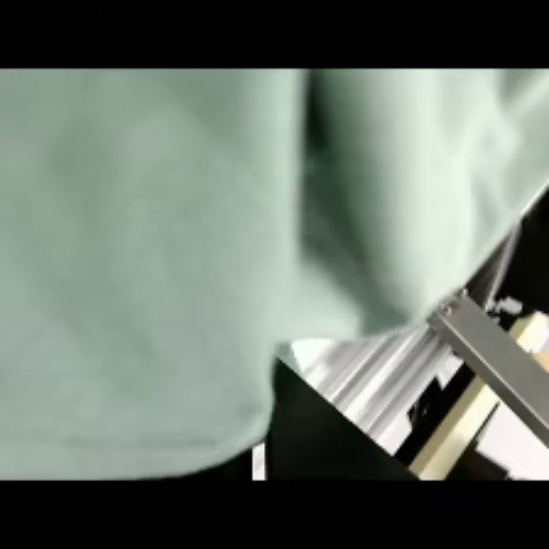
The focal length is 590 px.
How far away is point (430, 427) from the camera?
2.151ft

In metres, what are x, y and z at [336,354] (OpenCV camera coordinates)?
(0.046, 0.040, 0.338)

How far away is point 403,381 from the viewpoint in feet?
1.655

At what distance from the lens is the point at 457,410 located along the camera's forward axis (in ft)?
2.235

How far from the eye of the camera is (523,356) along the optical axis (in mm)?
379

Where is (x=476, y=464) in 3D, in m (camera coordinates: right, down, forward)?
(0.398, 0.326, 1.059)

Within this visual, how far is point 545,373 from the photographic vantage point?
14.62 inches

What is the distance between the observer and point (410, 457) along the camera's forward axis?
64.7 cm

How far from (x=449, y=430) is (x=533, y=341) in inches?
11.25

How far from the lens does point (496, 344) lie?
0.382 meters

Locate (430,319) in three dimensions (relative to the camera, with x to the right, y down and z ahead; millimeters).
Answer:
(119, 25, 401)

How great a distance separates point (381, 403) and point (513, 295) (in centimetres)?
18.0

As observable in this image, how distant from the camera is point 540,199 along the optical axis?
48.1 centimetres

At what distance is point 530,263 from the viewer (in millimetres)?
513
